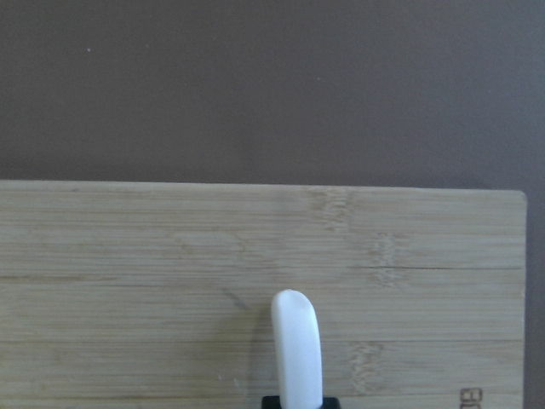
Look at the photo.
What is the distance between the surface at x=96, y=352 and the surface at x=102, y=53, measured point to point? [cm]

12.6

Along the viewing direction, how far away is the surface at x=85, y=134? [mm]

172

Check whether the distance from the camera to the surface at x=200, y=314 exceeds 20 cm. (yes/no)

no

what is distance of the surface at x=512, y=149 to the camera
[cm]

18.2

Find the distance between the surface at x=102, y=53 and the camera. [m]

0.173

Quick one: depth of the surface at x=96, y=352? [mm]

157

